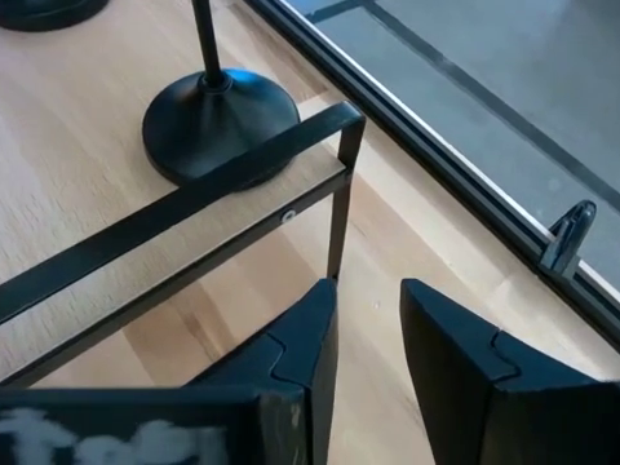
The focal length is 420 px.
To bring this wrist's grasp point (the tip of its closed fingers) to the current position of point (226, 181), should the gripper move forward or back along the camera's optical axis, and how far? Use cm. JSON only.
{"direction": "forward", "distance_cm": 3.3}

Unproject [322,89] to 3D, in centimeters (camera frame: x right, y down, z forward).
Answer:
(1.3, -14.1, 41.6)

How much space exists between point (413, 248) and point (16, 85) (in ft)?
0.877

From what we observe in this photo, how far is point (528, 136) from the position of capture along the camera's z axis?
1.538m

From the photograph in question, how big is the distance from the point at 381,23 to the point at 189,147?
6.368 ft

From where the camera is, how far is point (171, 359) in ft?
0.936

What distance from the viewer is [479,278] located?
12.56 inches

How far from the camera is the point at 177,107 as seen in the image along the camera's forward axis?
0.591 ft

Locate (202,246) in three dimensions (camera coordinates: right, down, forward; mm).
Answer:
(-41, 5, 165)

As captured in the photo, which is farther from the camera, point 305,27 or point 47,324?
point 305,27

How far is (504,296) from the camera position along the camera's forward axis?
31.2cm

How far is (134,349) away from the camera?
0.946 ft

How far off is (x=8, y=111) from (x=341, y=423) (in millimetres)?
246

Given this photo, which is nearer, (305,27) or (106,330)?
(106,330)

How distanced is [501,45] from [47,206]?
6.815 ft

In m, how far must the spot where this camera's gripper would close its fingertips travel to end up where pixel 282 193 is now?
0.082

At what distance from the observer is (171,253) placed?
163mm

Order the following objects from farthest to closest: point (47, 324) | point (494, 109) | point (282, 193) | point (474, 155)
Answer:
point (494, 109), point (474, 155), point (282, 193), point (47, 324)

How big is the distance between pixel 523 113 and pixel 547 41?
522 millimetres

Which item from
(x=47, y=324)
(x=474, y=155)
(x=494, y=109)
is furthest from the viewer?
(x=494, y=109)

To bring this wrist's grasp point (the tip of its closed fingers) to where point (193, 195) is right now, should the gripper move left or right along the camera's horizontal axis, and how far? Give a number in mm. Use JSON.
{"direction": "left", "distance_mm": 55}

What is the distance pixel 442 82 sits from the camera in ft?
5.499

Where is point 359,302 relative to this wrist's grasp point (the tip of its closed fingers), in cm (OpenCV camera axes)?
(1.9, 3.4, 20.1)

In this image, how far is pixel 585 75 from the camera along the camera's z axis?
1.732 meters

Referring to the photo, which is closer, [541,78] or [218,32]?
[218,32]

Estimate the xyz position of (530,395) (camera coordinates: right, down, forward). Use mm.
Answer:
(28, 21, 52)

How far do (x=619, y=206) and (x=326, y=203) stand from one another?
148.7 cm
